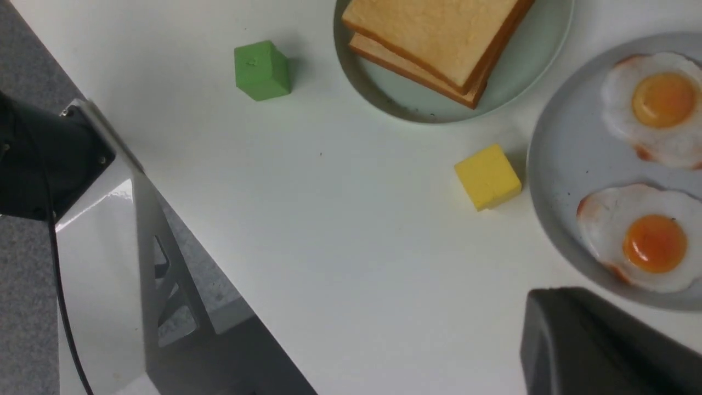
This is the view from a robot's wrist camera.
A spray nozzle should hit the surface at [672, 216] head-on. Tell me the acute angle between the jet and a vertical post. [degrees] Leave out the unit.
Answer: 8
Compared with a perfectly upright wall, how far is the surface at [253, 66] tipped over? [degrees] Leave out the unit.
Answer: 89
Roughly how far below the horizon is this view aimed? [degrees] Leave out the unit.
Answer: 69
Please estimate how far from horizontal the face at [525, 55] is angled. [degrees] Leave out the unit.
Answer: 4
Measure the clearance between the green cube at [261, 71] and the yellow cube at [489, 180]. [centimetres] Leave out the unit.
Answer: 16.9
